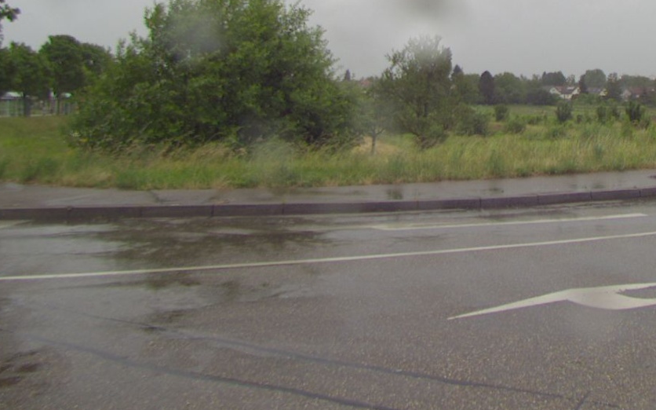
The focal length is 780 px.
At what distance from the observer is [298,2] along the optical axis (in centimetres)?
2390

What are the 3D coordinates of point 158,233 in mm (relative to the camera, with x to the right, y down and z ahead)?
(-1976, 297, 9899)

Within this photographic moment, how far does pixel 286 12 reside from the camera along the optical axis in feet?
84.9

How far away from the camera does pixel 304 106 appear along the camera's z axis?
2196cm

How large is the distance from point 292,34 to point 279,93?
116 inches

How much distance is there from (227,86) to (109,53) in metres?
5.45

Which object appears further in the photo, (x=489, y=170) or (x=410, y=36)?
(x=410, y=36)

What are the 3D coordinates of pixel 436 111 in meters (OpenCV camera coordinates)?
(7.18, -5.89, 50.96)

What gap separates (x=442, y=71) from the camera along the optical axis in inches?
1987

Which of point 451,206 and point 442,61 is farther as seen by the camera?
point 442,61

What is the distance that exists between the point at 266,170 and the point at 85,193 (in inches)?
115

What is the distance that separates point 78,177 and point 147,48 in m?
9.26

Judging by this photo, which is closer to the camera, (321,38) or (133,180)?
(133,180)

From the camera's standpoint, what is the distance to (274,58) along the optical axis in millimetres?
22807

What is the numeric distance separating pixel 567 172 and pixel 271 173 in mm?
5560

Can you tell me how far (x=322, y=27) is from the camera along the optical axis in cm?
2312

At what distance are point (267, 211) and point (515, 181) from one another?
4445mm

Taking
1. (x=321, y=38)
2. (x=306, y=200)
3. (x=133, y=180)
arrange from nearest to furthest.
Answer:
(x=306, y=200) → (x=133, y=180) → (x=321, y=38)

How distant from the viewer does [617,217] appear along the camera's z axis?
9.96m

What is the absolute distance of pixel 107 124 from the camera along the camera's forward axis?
901 inches

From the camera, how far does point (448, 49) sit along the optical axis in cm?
4701

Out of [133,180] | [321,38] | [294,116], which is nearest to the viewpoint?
[133,180]

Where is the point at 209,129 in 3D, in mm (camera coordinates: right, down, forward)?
(-3601, -2265, 24981)
